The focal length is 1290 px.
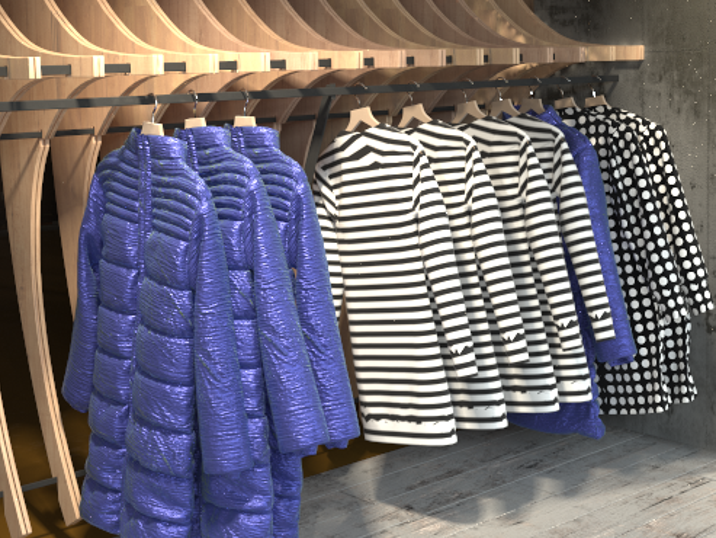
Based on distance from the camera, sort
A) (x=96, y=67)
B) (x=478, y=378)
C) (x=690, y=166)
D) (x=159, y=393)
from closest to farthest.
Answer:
(x=96, y=67) < (x=159, y=393) < (x=478, y=378) < (x=690, y=166)

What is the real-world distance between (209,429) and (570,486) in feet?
5.21

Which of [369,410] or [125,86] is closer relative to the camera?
[125,86]

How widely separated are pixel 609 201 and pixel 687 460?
1027mm

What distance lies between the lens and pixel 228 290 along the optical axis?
3582mm

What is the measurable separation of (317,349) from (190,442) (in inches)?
17.1

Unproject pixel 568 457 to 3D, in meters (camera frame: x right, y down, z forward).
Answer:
(0.80, 0.71, 4.94)

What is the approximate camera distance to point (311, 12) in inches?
184

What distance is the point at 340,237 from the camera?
4.30 metres

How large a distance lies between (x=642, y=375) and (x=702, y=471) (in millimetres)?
415

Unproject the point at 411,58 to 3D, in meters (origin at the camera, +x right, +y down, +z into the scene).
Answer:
(0.18, -0.71, 4.30)

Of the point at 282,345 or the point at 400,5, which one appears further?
the point at 400,5

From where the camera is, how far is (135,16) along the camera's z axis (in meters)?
4.22

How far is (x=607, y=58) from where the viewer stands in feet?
15.8

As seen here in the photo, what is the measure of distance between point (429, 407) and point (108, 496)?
1.00 metres

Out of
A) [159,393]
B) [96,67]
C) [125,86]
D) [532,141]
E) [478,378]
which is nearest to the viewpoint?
[96,67]

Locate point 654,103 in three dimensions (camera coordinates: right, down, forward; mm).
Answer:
(1155, -641, 4948)

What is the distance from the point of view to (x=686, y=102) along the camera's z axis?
4.84m

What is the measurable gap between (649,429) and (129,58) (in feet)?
8.87

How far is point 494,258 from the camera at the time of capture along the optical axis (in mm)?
4082

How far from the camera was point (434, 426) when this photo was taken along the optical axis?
4.07 metres

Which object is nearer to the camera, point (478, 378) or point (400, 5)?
point (478, 378)

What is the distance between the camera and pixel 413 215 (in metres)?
4.03
